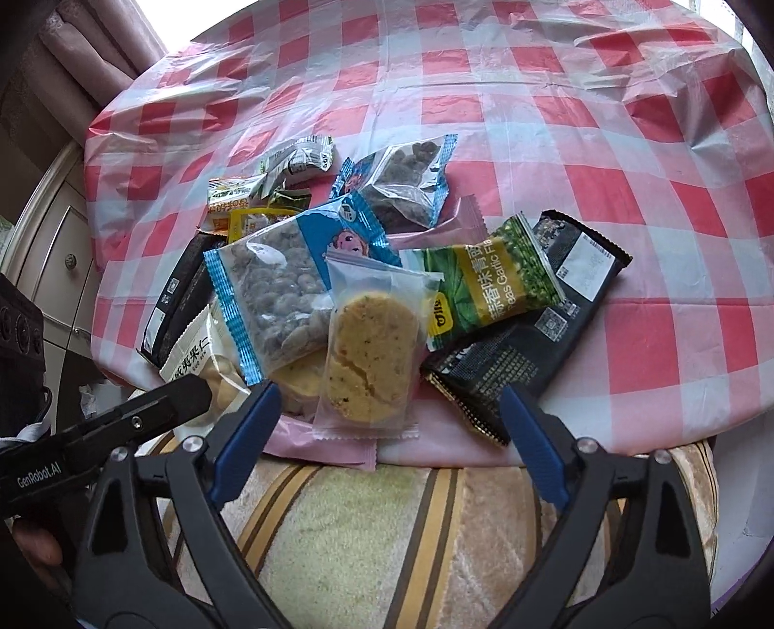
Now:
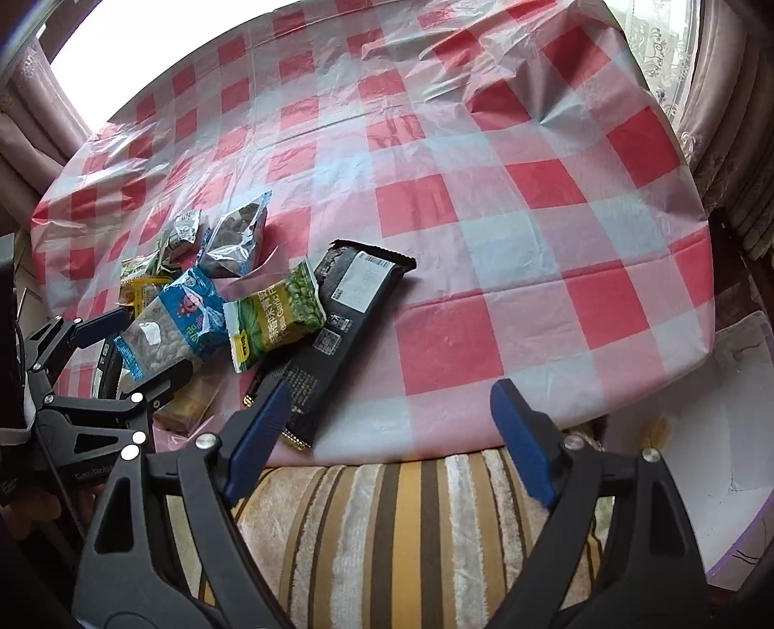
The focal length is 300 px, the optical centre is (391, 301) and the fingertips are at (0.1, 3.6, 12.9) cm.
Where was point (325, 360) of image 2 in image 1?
[548, 346]
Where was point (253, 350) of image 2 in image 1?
[459, 322]
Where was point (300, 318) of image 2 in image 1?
[533, 292]
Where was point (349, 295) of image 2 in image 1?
[576, 278]
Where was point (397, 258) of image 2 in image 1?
[614, 250]
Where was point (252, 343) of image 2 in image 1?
[458, 313]
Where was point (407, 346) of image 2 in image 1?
[613, 343]
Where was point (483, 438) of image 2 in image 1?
[658, 441]
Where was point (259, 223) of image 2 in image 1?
[444, 166]
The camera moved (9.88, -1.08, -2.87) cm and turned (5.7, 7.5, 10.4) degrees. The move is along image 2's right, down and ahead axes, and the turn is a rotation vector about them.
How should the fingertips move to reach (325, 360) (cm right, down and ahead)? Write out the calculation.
Match in image 1: (548, 346)
Lens distortion: too large to triangulate
Depth by eye ≈ 16.2 cm
Right of the camera ≈ -3.7 cm
Down from the camera ≈ 3.3 cm
Offset = (right, down, depth) - fingertips = (-3.7, 3.3, 16.2) - (0.1, 3.6, 12.9) = (-3.8, -0.3, 3.3) cm
Would the fingertips close on that exact spot? no
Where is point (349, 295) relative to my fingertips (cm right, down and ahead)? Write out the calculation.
Match in image 1: (576, 278)
Lens distortion: too large to triangulate
Depth by eye ≈ 17.6 cm
Right of the camera = (x - centre x) · depth / focal length = (349 - 391) · 17.6 / 300 = -2.5 cm
Down from the camera = (y - centre y) · depth / focal length = (295 - 301) · 17.6 / 300 = -0.4 cm
Offset = (right, down, depth) - fingertips = (-2.5, -0.4, 17.6) - (0.1, 3.6, 12.9) = (-2.6, -4.0, 4.7) cm
Would the fingertips close on that exact spot? no
